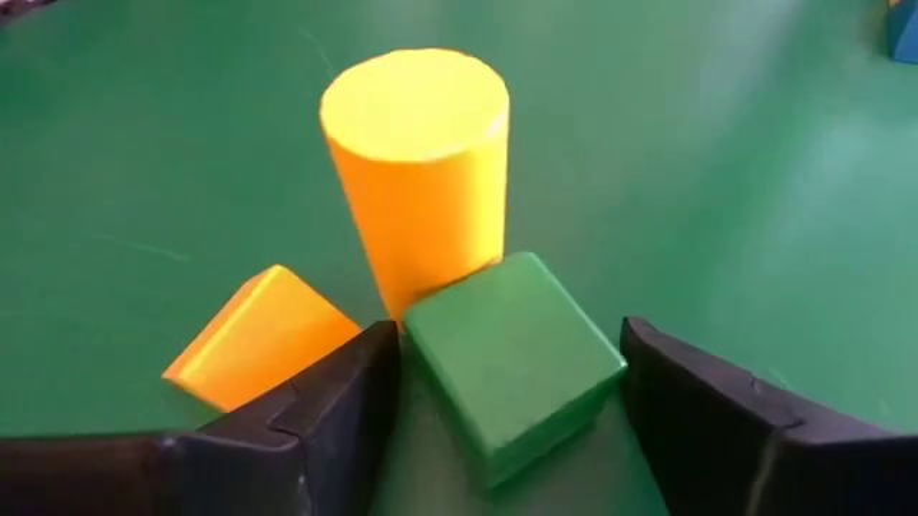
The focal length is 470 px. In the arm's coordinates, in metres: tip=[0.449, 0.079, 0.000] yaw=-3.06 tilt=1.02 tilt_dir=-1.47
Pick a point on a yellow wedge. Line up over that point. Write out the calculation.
Yellow wedge: pixel (257, 337)
Going straight down, the gripper lands at: (513, 337)
Error right in the image: about -0.052 m
Error up in the image: about -0.009 m
Image right, in the arm's axes = (cos(yaw), sin(yaw)) = (cos(-3.06), sin(-3.06)) = (-0.997, -0.082)
Image up, in the arm's axes = (-sin(yaw), cos(yaw)) = (0.082, -0.997)
Move = error right * image right + error up * image up = -0.052 * (-0.997, -0.082) + (-0.009) * (0.082, -0.997) = (0.051, 0.013) m
Goal = tip + move = (0.449, 0.079) + (0.051, 0.013) = (0.500, 0.092) m
Distance to move = sqrt(0.051^2 + 0.013^2) = 0.053 m
Lined up already (within 0.02 m)? 0.053 >= 0.02, so no
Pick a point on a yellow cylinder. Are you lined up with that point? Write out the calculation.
Yellow cylinder: pixel (419, 174)
Going straight down, the gripper lands at: (513, 337)
Error right in the image: about -0.016 m
Error up in the image: about -0.006 m (measured parallel to the ground, though from here the point appears above the landing spot)
Image right, in the arm's axes = (cos(yaw), sin(yaw)) = (cos(-3.06), sin(-3.06)) = (-0.997, -0.082)
Image up, in the arm's axes = (-sin(yaw), cos(yaw)) = (0.082, -0.997)
Move = error right * image right + error up * image up = -0.016 * (-0.997, -0.082) + (-0.006) * (0.082, -0.997) = (0.015, 0.007) m
Goal = tip + move = (0.449, 0.079) + (0.015, 0.007) = (0.464, 0.086) m
Distance to move = sqrt(0.015^2 + 0.007^2) = 0.017 m
Lined up (within 0.02 m)? 0.017 < 0.02, so yes
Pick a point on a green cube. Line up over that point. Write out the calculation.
Green cube: pixel (509, 364)
Going straight down, the gripper lands at: (513, 337)
Error right in the image: about -0.003 m
Error up in the image: about -0.020 m
Image right, in the arm's axes = (cos(yaw), sin(yaw)) = (cos(-3.06), sin(-3.06)) = (-0.997, -0.082)
Image up, in the arm's axes = (-sin(yaw), cos(yaw)) = (0.082, -0.997)
Move = error right * image right + error up * image up = -0.003 * (-0.997, -0.082) + (-0.020) * (0.082, -0.997) = (0.001, 0.020) m
Goal = tip + move = (0.449, 0.079) + (0.001, 0.020) = (0.450, 0.099) m
Distance to move = sqrt(0.001^2 + 0.020^2) = 0.02002 m
Lined up already (within 0.02 m)? 0.02002 >= 0.02, so no
